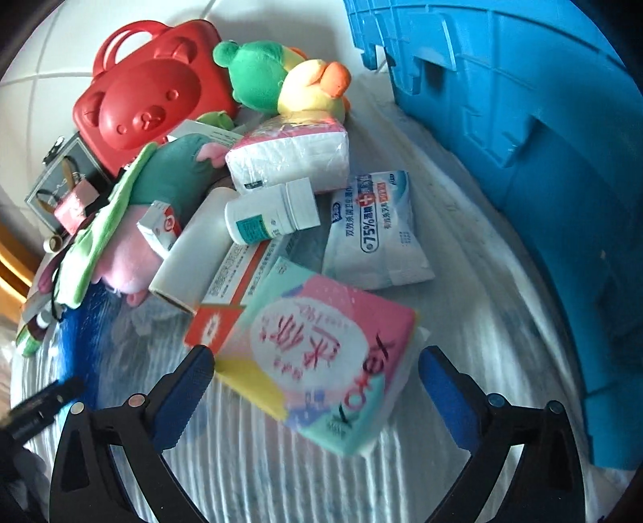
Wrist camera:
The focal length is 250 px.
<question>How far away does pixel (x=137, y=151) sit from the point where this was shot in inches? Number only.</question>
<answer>11.9</answer>
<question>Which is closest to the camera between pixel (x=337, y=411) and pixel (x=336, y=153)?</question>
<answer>pixel (x=337, y=411)</answer>
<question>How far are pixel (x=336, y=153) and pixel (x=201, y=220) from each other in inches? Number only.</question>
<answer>4.2</answer>
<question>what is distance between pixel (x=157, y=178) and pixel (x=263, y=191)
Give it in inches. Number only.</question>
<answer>4.4</answer>
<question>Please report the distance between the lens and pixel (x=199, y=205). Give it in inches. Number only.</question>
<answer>7.8</answer>
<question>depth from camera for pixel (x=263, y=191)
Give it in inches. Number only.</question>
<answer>5.8</answer>
